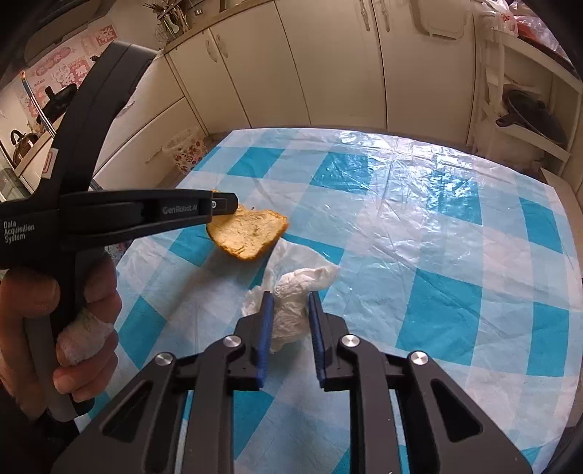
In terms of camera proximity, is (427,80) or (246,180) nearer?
(246,180)

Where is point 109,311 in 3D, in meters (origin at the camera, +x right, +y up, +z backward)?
(-0.103, -0.038, -0.092)

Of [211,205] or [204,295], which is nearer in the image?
[211,205]

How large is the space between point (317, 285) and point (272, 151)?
0.200m

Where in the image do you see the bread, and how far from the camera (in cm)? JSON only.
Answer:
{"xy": [250, 233], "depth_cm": 17.5}

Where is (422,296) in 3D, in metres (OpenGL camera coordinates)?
(0.085, -0.034, -0.126)

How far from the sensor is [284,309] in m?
0.119

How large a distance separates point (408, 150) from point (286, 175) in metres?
0.137

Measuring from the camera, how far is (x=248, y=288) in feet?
0.539

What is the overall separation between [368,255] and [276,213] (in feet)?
0.260

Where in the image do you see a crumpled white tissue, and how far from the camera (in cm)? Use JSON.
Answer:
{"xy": [291, 310], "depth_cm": 11.8}

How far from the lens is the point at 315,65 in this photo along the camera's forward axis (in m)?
0.702

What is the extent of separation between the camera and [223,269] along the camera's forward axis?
180 millimetres

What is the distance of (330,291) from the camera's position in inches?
5.76

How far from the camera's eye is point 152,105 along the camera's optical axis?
2.899ft

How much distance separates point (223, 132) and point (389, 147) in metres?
1.307

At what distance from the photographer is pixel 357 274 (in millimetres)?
148

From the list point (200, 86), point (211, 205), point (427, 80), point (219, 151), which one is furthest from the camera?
point (200, 86)

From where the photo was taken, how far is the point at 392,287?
5.35 inches
